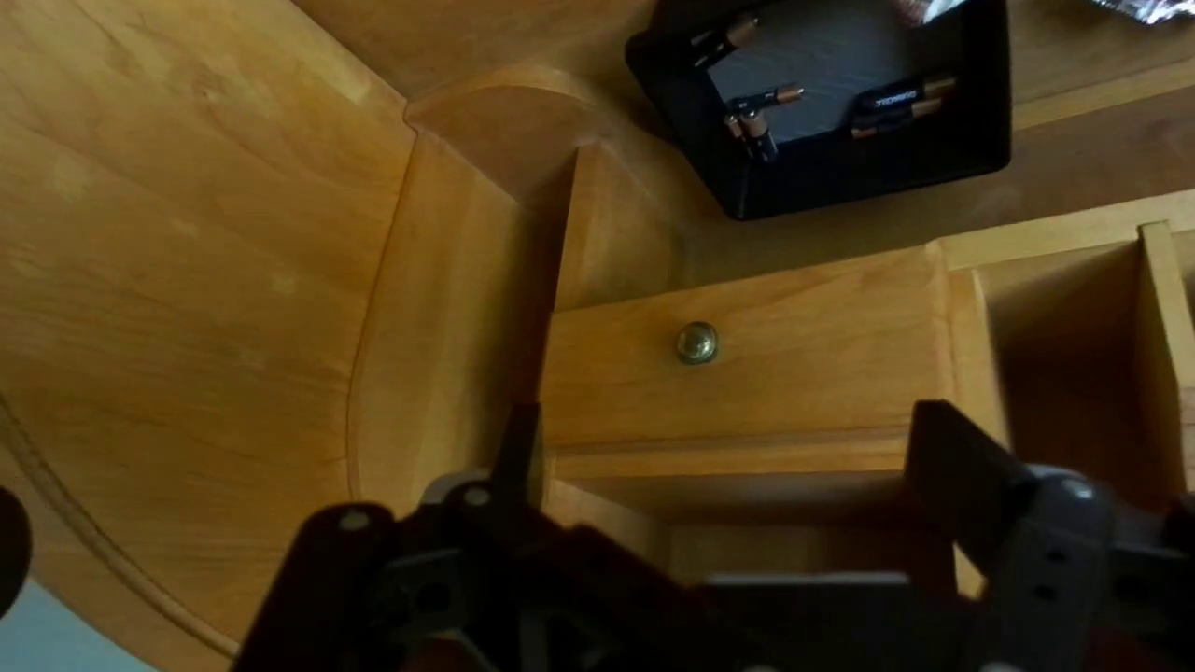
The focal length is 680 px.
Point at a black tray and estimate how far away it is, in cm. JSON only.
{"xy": [867, 173], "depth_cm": 43.0}
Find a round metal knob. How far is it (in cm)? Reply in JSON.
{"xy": [695, 342], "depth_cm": 31.3}
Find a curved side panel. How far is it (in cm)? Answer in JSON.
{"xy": [187, 280], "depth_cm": 33.7}
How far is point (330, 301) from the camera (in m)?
0.402
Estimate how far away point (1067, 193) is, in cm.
41.5
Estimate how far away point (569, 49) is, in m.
0.413
